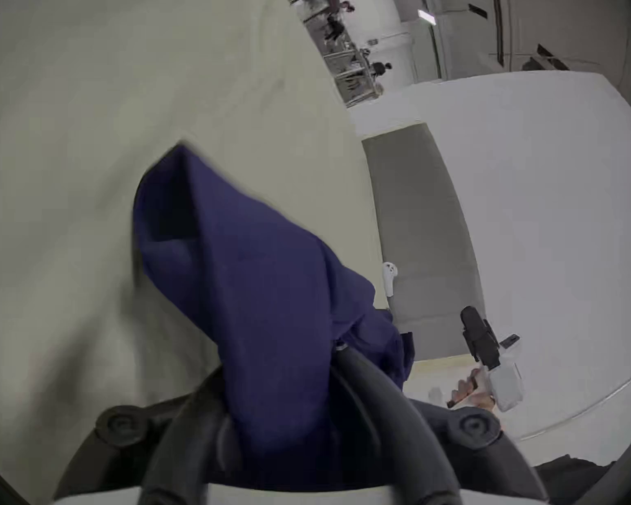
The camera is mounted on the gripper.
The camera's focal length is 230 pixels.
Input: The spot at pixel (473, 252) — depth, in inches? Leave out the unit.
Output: 31.4
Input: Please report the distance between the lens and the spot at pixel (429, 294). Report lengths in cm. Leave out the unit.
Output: 82.1
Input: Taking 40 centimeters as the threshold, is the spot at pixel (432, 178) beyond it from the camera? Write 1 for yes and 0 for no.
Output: 1
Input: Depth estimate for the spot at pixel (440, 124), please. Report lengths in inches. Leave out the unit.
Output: 43.4
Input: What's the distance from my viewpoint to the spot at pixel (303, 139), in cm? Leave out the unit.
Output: 36.1
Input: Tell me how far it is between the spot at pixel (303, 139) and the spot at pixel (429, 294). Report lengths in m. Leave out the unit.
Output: 0.738
